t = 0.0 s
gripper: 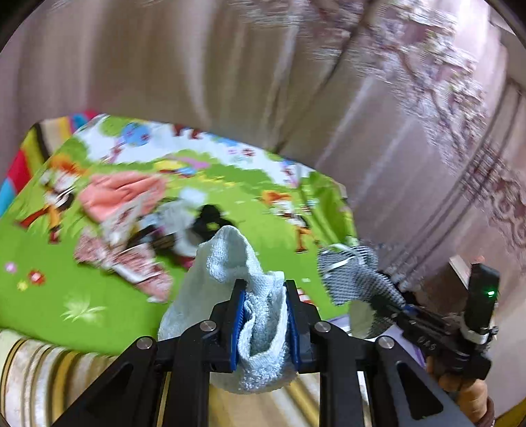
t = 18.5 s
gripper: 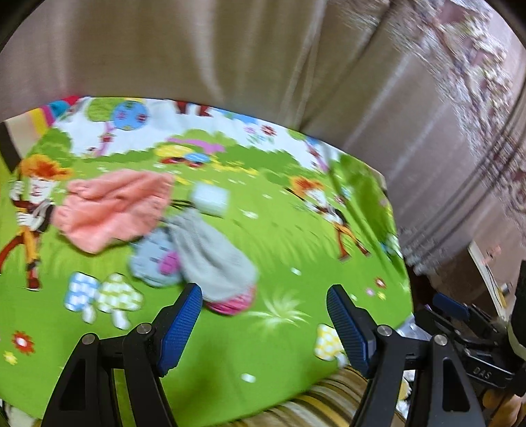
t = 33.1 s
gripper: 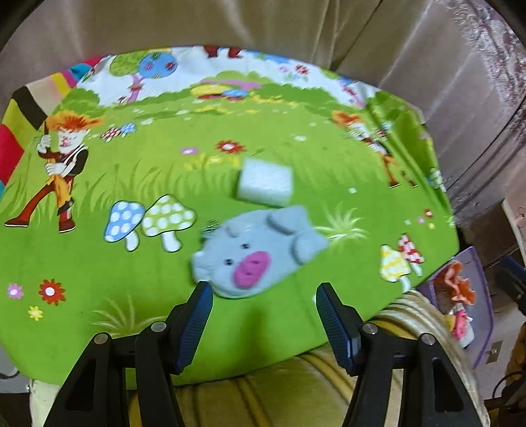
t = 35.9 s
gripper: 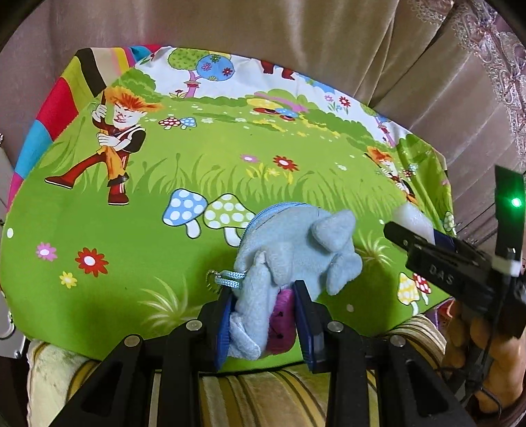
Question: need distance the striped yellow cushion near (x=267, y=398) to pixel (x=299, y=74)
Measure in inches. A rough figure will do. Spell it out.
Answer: Twenty-seven inches

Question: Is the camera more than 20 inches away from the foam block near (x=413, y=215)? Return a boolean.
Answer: False

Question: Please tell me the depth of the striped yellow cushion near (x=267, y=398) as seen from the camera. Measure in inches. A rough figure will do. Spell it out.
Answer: Four inches

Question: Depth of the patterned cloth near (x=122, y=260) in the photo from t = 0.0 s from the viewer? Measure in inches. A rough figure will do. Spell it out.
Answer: Nine inches

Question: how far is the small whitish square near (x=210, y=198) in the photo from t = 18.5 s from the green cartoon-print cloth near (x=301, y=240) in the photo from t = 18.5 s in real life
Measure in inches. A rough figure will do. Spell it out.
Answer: Seven inches

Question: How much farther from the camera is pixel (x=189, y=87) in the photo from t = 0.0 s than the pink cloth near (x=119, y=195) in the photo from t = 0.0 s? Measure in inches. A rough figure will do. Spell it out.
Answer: Seven inches

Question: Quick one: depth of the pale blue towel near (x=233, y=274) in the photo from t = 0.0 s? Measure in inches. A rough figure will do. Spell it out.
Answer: Five inches

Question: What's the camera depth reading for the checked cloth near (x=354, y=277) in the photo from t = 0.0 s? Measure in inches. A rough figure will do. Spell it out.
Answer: Eight inches

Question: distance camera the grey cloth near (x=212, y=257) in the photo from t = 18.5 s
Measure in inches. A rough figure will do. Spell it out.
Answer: Ten inches

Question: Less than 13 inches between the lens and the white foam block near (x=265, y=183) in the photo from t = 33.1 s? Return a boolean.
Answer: True

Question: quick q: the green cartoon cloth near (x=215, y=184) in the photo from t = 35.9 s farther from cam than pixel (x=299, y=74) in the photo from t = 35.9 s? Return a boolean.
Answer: False

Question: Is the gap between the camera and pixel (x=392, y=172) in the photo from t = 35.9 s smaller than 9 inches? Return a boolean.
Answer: False

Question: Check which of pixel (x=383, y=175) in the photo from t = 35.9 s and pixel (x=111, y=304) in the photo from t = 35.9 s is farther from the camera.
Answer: Pixel (x=383, y=175) in the photo from t = 35.9 s

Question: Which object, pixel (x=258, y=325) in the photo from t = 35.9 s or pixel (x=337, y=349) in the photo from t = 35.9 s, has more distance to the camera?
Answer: Pixel (x=258, y=325) in the photo from t = 35.9 s

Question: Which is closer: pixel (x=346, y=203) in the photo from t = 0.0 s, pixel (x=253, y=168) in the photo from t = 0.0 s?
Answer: Pixel (x=346, y=203) in the photo from t = 0.0 s

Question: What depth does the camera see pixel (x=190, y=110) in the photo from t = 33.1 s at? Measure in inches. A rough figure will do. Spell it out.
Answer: Thirteen inches

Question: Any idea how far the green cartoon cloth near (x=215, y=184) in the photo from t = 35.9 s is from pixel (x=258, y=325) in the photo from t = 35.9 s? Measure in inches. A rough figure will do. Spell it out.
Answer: Eight inches

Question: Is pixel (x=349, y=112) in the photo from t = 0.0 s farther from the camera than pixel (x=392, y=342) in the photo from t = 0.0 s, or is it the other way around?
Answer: Pixel (x=349, y=112) in the photo from t = 0.0 s

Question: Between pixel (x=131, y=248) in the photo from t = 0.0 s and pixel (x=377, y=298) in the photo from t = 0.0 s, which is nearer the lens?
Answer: Pixel (x=377, y=298) in the photo from t = 0.0 s

